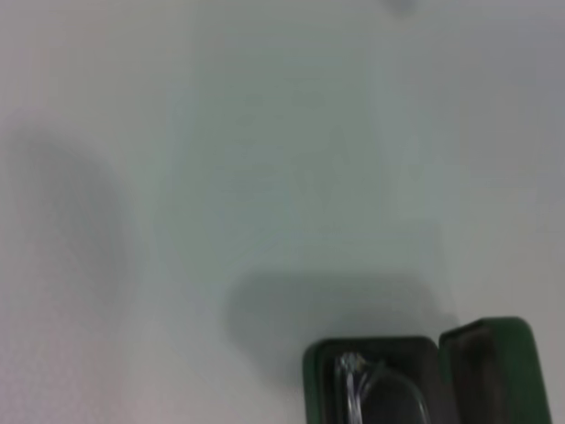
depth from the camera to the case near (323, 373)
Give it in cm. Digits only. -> 24.0
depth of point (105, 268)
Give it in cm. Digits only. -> 25.1
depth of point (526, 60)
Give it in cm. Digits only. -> 38.9
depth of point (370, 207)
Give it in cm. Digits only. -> 30.8
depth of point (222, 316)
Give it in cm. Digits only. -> 26.2
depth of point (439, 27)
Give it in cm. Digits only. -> 36.8
